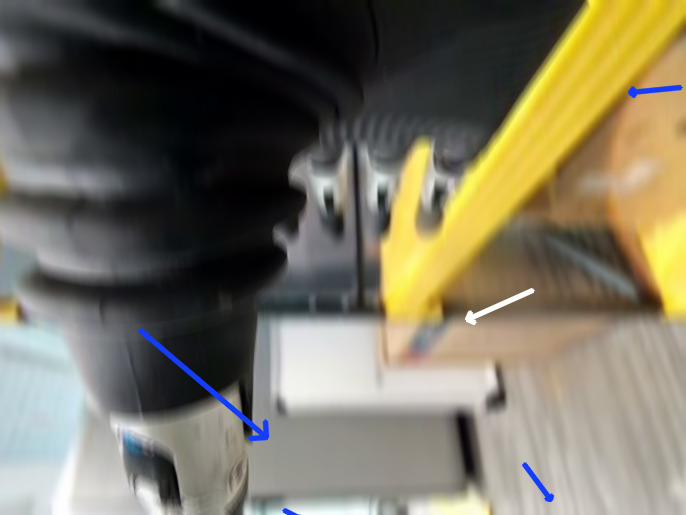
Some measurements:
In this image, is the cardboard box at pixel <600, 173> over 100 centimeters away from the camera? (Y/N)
N

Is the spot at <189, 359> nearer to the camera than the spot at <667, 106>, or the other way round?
the spot at <189, 359>

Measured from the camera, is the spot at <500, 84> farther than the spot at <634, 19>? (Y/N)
N

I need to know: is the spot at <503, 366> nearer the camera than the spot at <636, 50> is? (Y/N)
N

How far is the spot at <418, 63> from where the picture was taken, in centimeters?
6.3 centimeters

